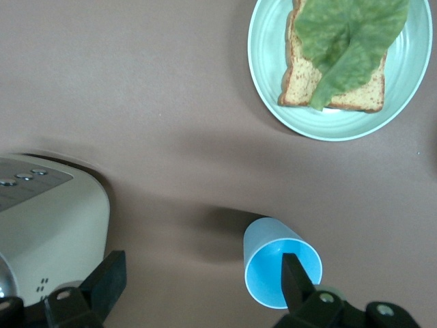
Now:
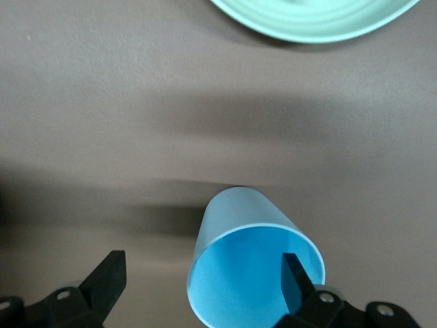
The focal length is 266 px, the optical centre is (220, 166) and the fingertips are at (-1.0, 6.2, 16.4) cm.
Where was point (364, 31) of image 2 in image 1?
[354, 137]
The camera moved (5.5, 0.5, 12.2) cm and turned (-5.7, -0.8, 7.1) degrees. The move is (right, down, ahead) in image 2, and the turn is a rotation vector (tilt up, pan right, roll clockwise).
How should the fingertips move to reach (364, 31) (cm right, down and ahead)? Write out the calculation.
In image 1: (354, 137)
Lens distortion: small
Without the rotation = (354, 137) rotated by (5.7, 0.8, -7.1) degrees = (355, 92)
Disparity in y = 92 - 31 = 61 px
Pixels from centre = 92 - 166 = -74 px
Depth = (focal length * move down - pixels from centre * move ahead) / disparity = (266 * 0.5 - (-74) * 12.2) / 61 = (133 - (-902.8)) / 61 = 1035.8 / 61 = 17.0 cm
Right of the camera: about 9.3 cm
Down from the camera: about -8.8 cm
From the fingertips = (right, down, depth) - fingertips = (9.3, -8.8, 17.0) - (-1.0, 6.2, 16.4) = (10.3, -15.0, 0.6) cm
If I closed now, would that point be between the fingertips? no
